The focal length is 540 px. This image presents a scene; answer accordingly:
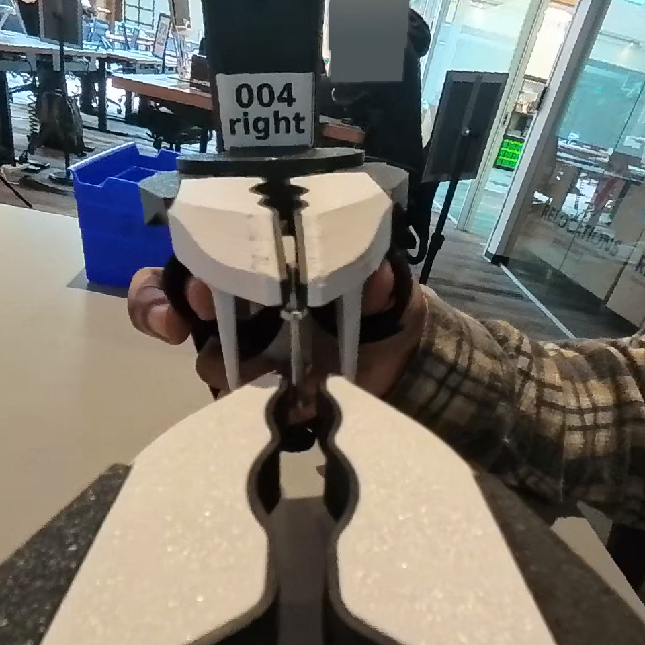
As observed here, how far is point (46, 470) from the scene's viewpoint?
28.7cm

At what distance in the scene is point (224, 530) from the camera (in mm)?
77

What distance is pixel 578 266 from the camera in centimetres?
342.0

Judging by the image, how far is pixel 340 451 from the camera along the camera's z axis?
9.7 centimetres

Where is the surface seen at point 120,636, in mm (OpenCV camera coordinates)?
(-25, 39, 60)

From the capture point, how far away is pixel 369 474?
9.1 centimetres

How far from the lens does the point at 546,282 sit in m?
3.73

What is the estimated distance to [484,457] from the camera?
322 mm

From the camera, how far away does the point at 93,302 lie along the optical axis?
503 mm

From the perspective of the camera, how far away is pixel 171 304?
19.1 cm

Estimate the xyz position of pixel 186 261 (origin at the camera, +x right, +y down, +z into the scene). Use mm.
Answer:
(-36, -15, 148)
